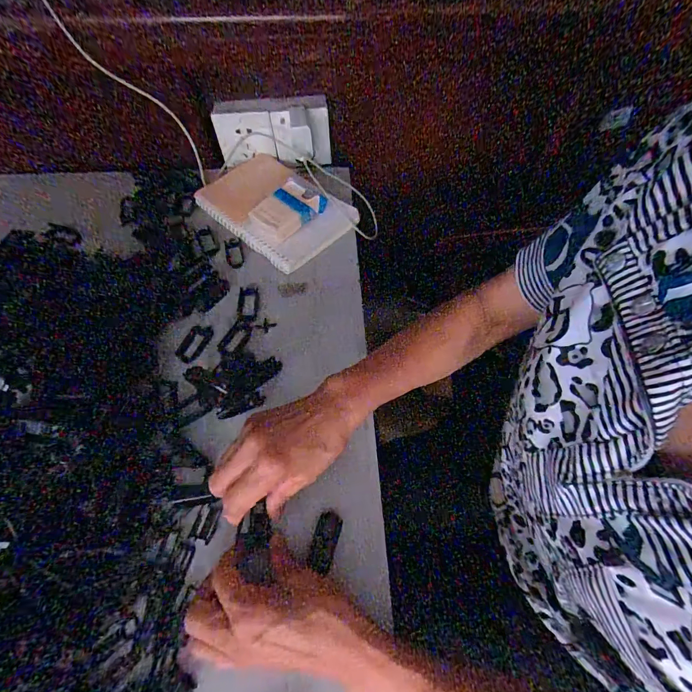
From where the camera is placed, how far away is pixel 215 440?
14.59 inches

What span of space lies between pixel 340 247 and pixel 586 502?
402 millimetres

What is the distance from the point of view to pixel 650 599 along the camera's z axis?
0.607 ft

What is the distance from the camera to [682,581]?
0.175 metres

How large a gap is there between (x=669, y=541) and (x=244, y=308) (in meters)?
0.414

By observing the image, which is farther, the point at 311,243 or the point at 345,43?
the point at 311,243

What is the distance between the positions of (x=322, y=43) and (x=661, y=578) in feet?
1.974

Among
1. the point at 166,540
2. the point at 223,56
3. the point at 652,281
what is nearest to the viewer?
the point at 652,281

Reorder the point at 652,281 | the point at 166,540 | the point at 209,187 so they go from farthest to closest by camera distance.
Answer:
the point at 209,187
the point at 166,540
the point at 652,281

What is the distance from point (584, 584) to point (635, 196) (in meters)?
0.236

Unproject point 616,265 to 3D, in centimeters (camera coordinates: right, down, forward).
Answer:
(16.3, -4.8, 22.1)

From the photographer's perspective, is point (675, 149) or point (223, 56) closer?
point (675, 149)

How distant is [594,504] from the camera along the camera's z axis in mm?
218

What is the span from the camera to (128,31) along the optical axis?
0.438 m

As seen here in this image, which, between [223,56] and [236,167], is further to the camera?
[236,167]

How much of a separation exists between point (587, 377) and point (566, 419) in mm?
32

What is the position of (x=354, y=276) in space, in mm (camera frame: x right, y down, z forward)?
(12, -93, 488)

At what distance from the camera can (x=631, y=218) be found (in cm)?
22.3

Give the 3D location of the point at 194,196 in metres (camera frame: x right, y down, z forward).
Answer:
(-0.224, -0.221, 0.543)

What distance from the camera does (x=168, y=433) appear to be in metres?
0.359

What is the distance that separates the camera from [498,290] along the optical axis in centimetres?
36.8

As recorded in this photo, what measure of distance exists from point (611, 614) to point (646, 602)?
0.078 feet

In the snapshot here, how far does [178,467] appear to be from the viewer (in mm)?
349
